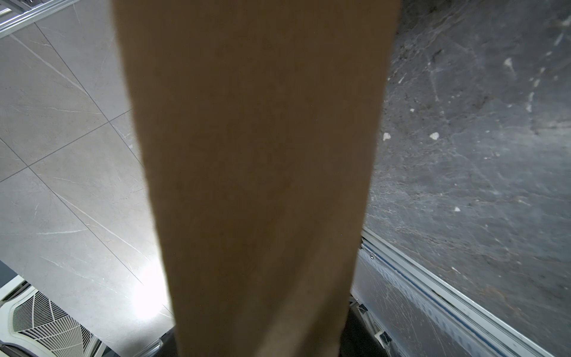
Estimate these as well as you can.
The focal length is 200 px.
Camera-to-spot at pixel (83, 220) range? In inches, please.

25.2

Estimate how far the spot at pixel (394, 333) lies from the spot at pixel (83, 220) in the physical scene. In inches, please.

39.9

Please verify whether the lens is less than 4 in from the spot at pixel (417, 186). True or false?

false

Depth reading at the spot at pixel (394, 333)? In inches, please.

23.1

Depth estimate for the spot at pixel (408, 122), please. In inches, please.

7.3

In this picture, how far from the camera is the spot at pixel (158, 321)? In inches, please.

31.2

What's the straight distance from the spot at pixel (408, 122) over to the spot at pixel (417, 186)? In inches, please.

2.7

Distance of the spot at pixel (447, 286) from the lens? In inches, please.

10.1

